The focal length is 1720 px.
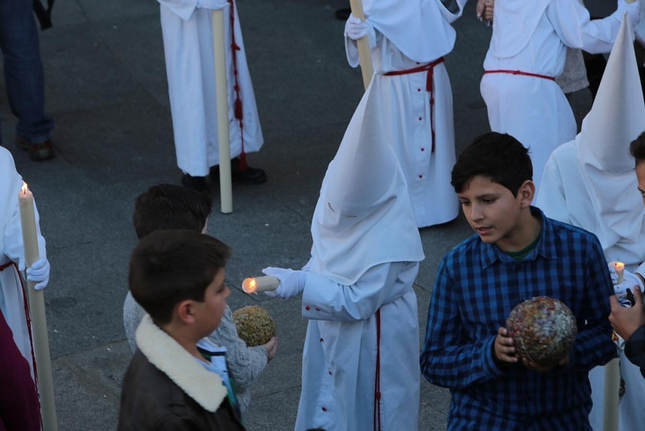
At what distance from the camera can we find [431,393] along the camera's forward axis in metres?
7.92

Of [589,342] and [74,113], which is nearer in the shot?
[589,342]

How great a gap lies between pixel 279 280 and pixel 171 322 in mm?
1659

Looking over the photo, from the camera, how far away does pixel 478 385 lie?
497 cm

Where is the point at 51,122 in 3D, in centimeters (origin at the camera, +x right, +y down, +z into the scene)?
(-196, -67, 1247)

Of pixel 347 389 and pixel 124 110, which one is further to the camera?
pixel 124 110

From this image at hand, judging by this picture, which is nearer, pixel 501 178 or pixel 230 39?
pixel 501 178

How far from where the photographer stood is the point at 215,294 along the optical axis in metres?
4.02

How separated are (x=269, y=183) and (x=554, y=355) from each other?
7.72m

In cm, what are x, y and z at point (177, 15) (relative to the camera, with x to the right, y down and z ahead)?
(-92, -127, 1099)

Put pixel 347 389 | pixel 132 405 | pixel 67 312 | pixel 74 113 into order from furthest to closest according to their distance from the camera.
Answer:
pixel 74 113 → pixel 67 312 → pixel 347 389 → pixel 132 405

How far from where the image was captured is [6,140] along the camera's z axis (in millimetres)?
13119

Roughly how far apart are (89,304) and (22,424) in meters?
3.70

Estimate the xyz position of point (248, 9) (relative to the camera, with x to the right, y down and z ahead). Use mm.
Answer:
(-777, -2147, 18010)

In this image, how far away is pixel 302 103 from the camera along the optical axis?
1447 cm

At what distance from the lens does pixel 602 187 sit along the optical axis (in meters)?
6.53

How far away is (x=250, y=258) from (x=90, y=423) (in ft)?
8.83

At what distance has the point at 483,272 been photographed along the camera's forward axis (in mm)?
4917

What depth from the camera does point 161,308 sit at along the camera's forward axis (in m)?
3.95

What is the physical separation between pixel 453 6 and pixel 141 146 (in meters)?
3.37

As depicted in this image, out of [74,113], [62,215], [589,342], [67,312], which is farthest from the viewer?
[74,113]

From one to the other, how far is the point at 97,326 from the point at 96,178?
10.7 feet

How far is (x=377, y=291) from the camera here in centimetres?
590
